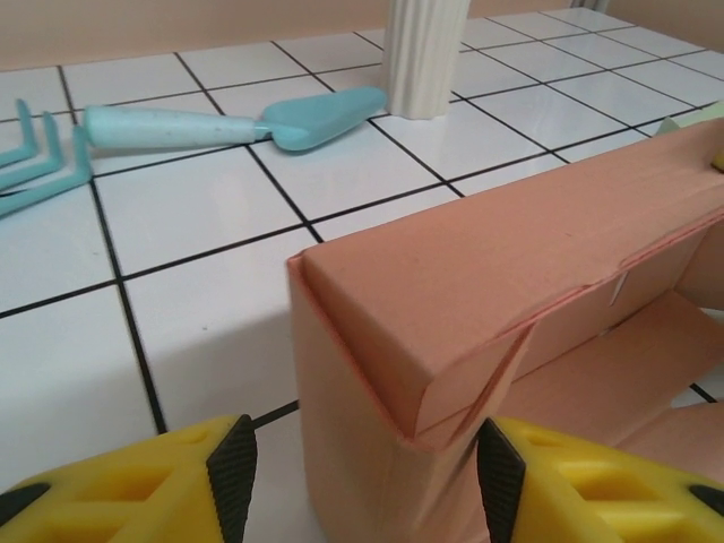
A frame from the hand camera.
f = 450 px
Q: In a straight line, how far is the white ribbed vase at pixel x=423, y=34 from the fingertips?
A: Around 11.8 inches to the white ribbed vase at pixel x=423, y=34.
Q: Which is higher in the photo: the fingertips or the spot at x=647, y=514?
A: In the photo, the fingertips appear higher than the spot at x=647, y=514.
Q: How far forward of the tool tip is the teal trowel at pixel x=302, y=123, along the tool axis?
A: 10.6 inches more.
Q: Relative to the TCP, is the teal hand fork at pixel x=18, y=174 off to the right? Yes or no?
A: No
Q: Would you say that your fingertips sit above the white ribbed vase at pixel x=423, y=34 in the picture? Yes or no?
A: No.
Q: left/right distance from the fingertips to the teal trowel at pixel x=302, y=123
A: Maybe 1.8 inches left.
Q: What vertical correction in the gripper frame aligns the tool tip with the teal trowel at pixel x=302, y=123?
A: The up/down move of the end effector in its own frame that lines it up with the teal trowel at pixel x=302, y=123 is 1.0 inches up.
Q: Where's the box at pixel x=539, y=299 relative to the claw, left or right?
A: Hmm, right.
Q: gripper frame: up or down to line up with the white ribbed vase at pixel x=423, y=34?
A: For pointing at the white ribbed vase at pixel x=423, y=34, the required vertical shift in gripper coordinates is up.
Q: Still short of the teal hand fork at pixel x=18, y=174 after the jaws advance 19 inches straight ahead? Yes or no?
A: No
